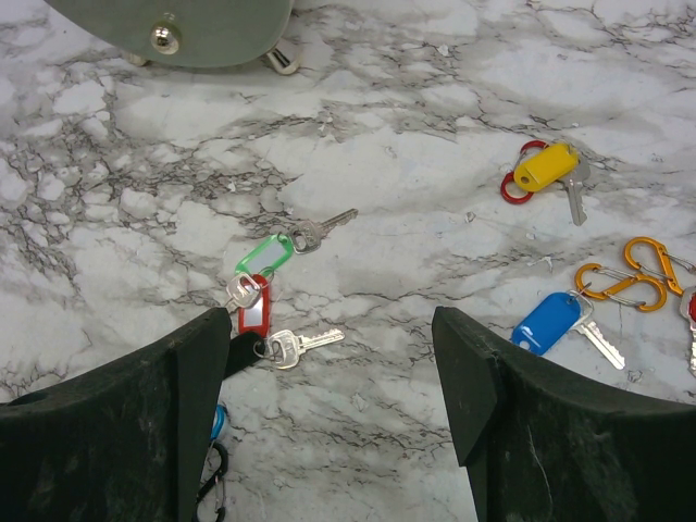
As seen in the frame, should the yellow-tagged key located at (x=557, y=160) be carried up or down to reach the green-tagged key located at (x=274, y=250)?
down

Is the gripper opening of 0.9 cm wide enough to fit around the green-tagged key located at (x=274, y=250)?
No

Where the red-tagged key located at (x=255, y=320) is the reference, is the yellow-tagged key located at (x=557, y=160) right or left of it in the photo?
right

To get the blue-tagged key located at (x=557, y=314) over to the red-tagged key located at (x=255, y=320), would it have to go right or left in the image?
left

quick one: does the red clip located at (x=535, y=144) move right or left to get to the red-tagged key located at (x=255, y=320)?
left

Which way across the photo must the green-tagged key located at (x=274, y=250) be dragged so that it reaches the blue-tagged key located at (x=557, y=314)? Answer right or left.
right

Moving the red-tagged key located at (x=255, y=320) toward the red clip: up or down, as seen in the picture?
up

